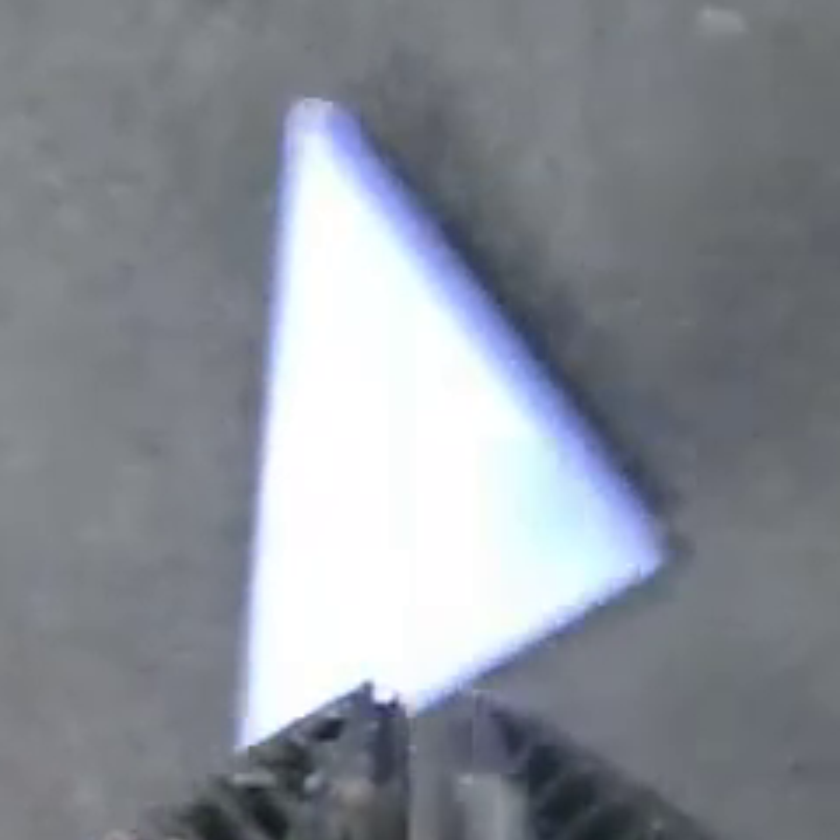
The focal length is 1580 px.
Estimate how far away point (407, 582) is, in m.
0.155
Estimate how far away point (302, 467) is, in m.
0.151
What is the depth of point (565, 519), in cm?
15.1
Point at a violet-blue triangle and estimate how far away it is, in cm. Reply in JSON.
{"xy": [425, 446], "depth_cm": 14.9}
